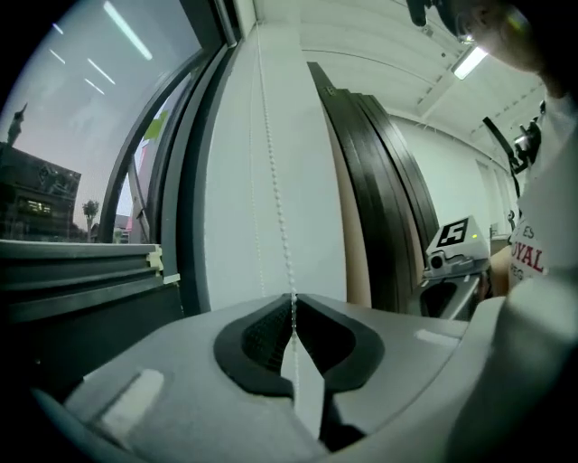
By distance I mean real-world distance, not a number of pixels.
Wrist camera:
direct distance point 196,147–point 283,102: 0.210 m
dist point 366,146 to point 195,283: 0.599 m
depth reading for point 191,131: 0.205 m
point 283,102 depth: 0.239 m
